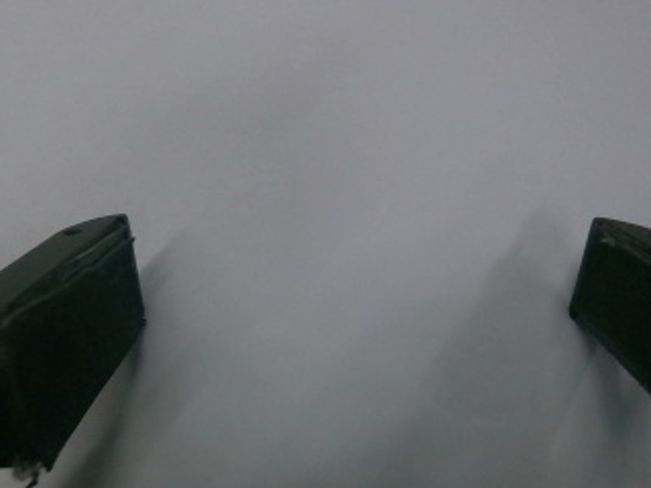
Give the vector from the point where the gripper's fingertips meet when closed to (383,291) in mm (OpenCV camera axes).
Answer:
(3, 5, -5)

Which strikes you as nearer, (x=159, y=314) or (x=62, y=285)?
(x=62, y=285)

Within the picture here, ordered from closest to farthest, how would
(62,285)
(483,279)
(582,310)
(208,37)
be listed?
(62,285), (582,310), (483,279), (208,37)

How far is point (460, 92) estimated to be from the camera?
0.426ft

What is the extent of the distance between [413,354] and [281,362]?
3.0cm

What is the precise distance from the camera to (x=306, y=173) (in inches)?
4.66

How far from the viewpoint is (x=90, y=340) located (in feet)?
0.238

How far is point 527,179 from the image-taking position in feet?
0.394

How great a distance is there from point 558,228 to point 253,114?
0.290ft

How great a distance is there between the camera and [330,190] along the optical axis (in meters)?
0.117

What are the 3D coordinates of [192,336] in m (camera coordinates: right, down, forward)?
(-0.030, 0.021, 0.100)

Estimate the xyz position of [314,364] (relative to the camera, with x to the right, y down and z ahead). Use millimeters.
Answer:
(-3, 27, 100)

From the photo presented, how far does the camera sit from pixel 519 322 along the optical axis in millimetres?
106

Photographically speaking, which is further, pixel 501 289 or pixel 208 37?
pixel 208 37

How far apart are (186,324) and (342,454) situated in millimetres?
44

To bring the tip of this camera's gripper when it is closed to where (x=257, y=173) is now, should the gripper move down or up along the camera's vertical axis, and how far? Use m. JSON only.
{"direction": "up", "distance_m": 0.025}

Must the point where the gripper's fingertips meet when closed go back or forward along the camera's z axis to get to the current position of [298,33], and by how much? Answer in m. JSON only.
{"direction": "forward", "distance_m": 0.023}

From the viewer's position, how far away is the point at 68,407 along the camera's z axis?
67 millimetres

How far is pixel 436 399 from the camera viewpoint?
3.87 inches

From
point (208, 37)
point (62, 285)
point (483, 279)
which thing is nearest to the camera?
point (62, 285)

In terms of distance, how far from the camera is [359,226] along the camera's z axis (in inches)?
4.47

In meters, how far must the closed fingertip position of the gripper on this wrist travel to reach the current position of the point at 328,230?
0.014

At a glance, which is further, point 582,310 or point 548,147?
point 548,147

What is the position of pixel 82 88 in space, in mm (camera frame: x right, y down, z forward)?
(-70, -45, 126)

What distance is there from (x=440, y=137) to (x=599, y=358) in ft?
0.223

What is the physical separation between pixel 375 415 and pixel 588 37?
133 mm

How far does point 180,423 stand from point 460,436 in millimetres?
61
